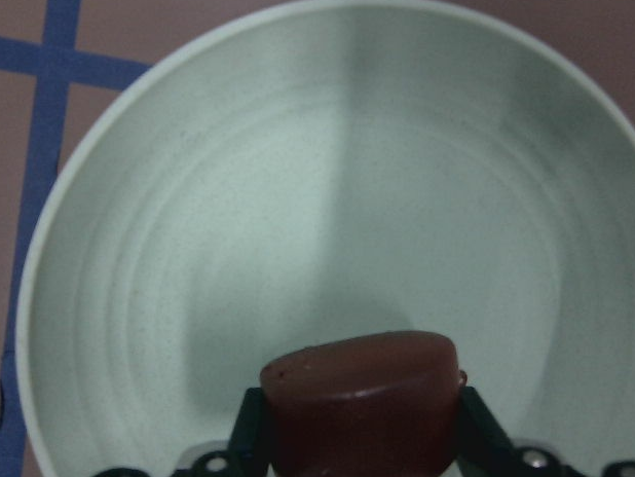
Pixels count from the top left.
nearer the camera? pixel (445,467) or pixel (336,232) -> Pixel (445,467)
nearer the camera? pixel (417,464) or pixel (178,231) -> Pixel (417,464)
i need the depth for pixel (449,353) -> Approximately 135 mm
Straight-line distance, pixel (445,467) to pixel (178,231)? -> Approximately 104 mm
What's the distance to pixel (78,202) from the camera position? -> Approximately 129 mm
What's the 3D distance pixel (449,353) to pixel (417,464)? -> Approximately 31 mm
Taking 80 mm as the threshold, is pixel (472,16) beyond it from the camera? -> Yes
